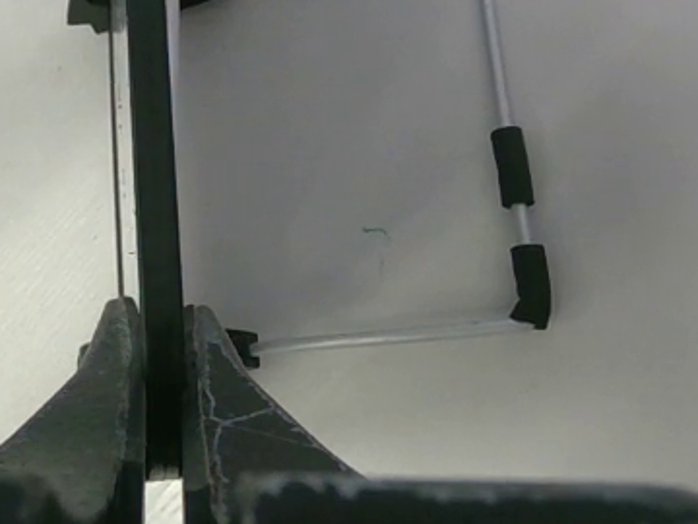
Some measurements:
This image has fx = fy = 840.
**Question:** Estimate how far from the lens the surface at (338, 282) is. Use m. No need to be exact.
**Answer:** 0.31 metres.

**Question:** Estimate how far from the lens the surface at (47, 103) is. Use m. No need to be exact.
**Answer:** 0.36 metres.

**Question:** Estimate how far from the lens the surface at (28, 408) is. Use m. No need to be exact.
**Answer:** 0.34 metres.

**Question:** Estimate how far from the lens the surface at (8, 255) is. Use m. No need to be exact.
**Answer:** 0.35 metres.

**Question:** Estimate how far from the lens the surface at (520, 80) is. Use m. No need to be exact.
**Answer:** 0.30 metres.

